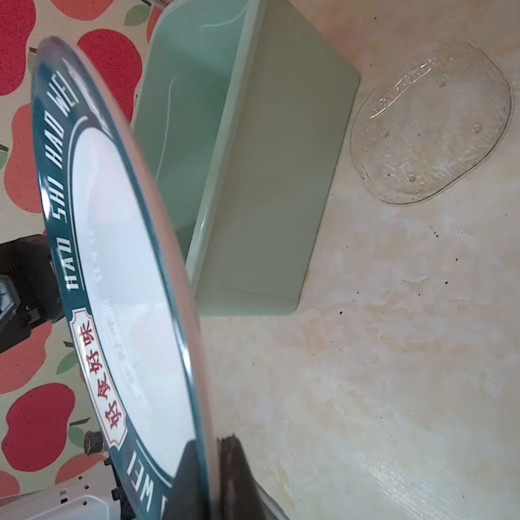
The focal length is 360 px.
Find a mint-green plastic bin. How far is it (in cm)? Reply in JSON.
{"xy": [246, 96], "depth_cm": 33.6}
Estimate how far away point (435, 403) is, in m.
0.328
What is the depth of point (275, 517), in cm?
45.3
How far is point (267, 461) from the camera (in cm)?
47.8
